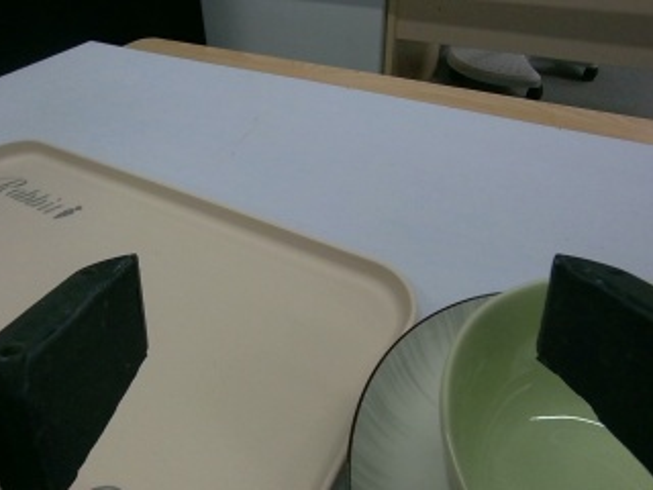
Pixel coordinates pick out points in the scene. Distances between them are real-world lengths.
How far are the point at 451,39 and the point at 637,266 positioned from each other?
1.23 meters

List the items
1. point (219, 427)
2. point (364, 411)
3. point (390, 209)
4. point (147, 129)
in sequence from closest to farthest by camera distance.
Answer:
point (364, 411)
point (219, 427)
point (390, 209)
point (147, 129)

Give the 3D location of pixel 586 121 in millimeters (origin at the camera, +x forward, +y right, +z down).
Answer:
(428, 243, -116)

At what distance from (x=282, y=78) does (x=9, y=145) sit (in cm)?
27.3

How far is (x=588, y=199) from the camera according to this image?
12.17 inches

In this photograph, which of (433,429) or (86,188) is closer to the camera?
(433,429)

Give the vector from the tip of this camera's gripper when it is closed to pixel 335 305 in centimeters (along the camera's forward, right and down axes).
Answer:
(12.6, 0.2, 2.6)

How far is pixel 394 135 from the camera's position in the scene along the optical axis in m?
0.38

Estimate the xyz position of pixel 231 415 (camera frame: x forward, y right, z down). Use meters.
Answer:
(0.192, -0.042, 0.075)

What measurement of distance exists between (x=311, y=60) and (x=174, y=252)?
1.36 m

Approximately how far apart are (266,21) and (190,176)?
1.28 m

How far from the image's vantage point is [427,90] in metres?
0.49

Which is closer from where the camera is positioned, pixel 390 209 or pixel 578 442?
pixel 578 442

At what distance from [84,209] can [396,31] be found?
1.29 m

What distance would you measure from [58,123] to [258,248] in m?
0.29

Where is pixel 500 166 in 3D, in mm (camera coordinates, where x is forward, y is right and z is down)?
(341, 131, -59)

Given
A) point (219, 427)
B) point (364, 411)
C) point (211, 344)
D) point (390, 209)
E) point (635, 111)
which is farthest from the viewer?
point (635, 111)

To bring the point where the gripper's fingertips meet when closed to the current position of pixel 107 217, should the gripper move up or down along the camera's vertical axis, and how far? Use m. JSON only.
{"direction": "up", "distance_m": 0.026}

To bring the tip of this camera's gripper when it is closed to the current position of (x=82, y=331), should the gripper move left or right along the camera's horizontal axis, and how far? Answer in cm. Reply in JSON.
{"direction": "left", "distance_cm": 4.1}

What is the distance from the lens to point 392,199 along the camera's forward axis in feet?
1.03

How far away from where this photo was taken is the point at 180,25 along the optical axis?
1.31m

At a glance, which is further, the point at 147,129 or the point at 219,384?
the point at 147,129

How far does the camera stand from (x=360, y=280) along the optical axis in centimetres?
25.2

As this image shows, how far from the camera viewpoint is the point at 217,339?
0.729 ft

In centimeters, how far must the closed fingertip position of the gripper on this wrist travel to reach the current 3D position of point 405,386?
9.3

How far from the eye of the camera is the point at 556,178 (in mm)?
328

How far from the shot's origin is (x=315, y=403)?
0.20 m
